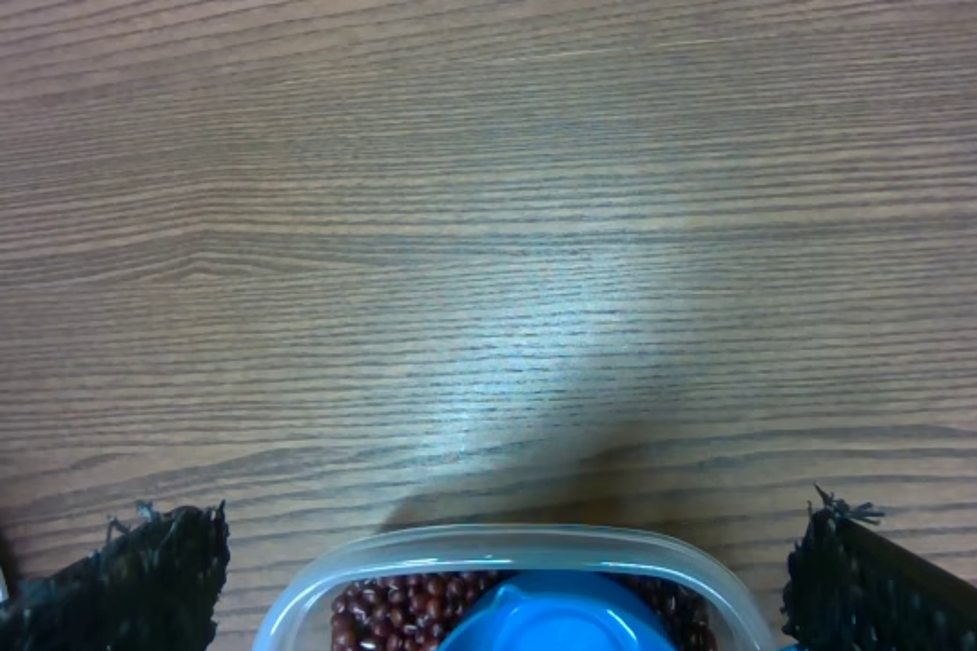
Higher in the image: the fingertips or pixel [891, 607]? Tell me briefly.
The fingertips are higher in the image.
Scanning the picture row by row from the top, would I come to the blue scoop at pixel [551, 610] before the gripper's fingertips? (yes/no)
No.
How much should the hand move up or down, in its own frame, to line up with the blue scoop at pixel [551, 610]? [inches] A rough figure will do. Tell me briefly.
The gripper should go 3 in down.
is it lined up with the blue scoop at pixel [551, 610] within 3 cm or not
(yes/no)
No.
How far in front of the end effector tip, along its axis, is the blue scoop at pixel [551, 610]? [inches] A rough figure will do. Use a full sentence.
In the gripper's forward direction, the gap from the tips to the blue scoop at pixel [551, 610] measures 2 in.
